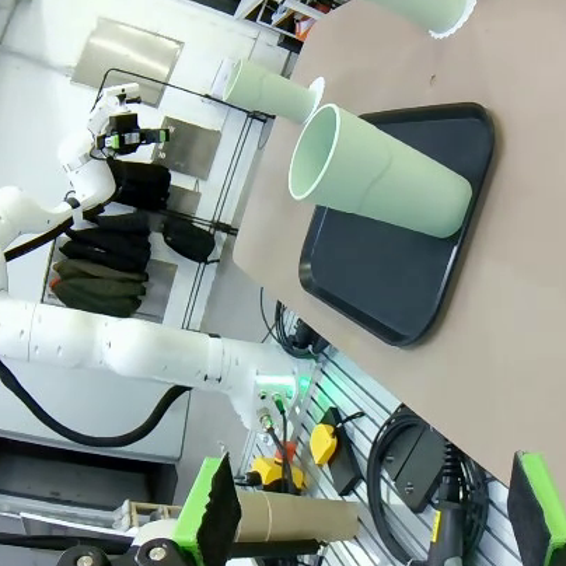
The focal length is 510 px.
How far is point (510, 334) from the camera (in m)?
0.404
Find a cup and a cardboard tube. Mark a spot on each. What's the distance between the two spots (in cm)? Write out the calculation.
Cup: at (352, 168), depth ≈ 39.3 cm
Cardboard tube: at (275, 516), depth ≈ 69.0 cm
Offset across the image ≈ 41.7 cm
Depth offset = 69.0 - 39.3 = 29.7 cm
Total distance = √(offset across the image² + depth offset²) = √(41.7² + 29.7²) = 51.2 cm
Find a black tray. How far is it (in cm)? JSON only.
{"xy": [383, 273], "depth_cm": 57.8}
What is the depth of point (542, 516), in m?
0.102
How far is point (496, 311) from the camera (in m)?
0.421
